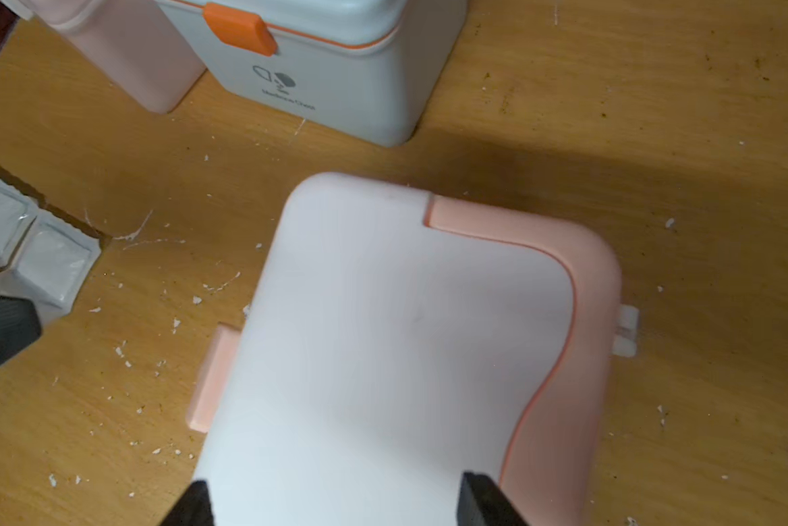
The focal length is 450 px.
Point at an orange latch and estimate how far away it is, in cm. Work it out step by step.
Position in the image: (236, 25)
Edges: (204, 17), (274, 39)
Size in the image = √((274 - 204)² + (39 - 17)²) = 73 px
Physical size ≈ 5.0 cm
Distance from the camera = focal length · physical size / size in the image = 450 · 5.0 / 73 = 30.8 cm
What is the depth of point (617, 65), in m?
0.357
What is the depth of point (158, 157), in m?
0.454
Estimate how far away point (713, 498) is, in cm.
26.5
